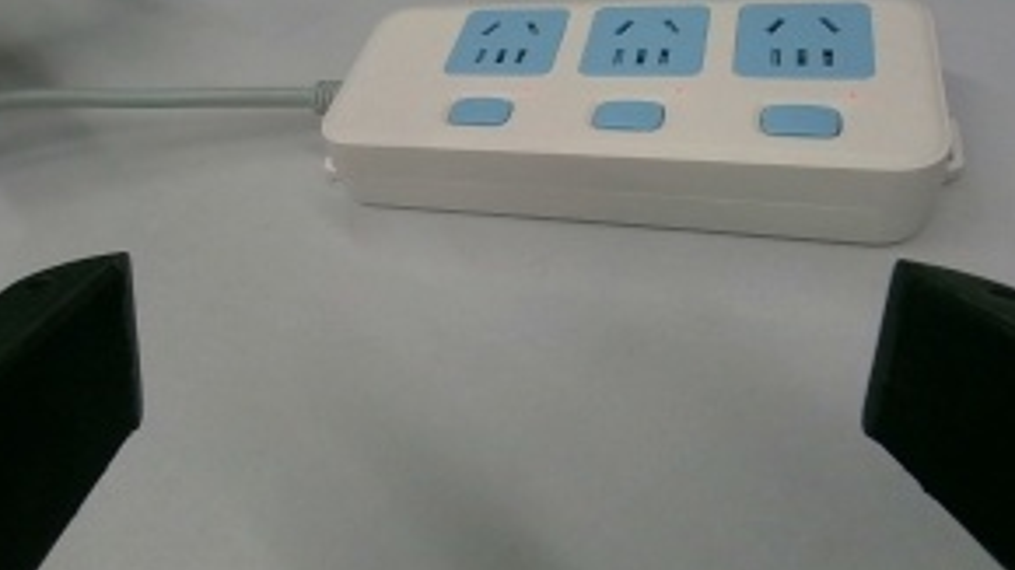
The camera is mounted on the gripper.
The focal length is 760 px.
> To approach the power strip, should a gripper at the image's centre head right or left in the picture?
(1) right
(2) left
(1)
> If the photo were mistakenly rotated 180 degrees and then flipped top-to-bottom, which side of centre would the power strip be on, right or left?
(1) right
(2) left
(2)
